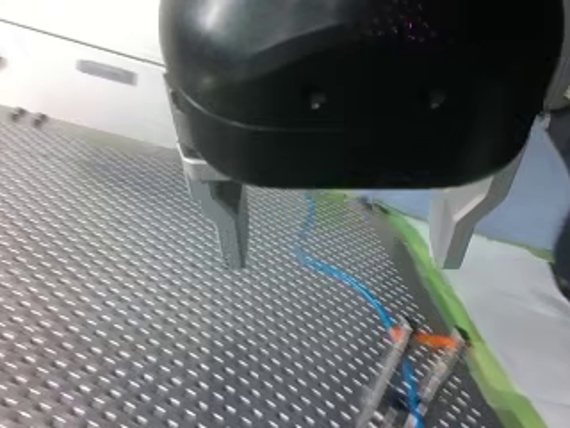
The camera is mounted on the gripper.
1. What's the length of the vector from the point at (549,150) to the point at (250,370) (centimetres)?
It comes to 108.9 centimeters.
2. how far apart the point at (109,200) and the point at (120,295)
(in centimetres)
Close to 18.7 centimeters.
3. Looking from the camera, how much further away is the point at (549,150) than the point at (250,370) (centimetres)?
By about 83.1 centimeters.
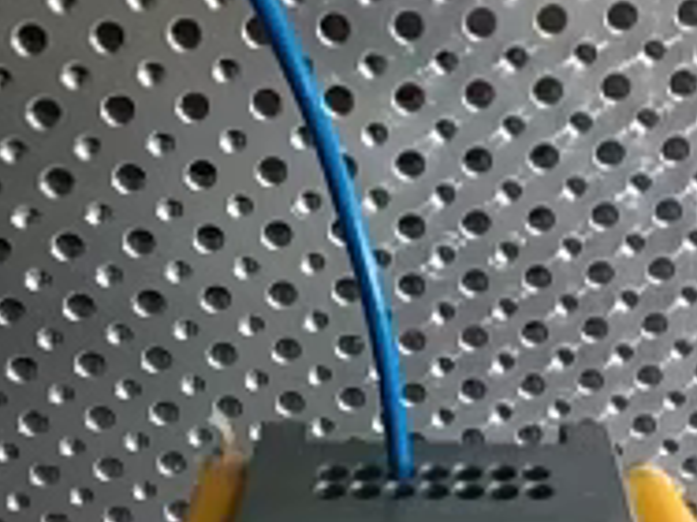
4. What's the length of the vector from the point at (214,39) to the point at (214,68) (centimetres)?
It comes to 0.8 centimeters.
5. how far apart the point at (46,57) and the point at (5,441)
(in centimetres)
Close to 12.6 centimeters.
